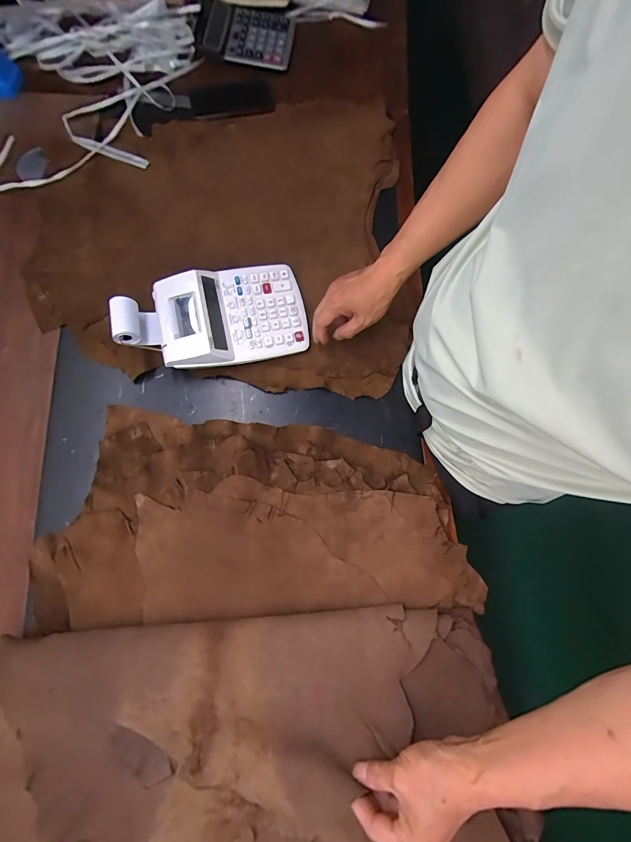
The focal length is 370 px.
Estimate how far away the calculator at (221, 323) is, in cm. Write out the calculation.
Edge pixels: (110, 327), (305, 309)
True size: about 30.0 cm
Apparent size = sqrt((305 - 110)^2 + (327 - 309)^2) = 196 px
Distance from the camera = focal length * true size / apparent size = 370 * 30.0 / 196 = 56.6 cm
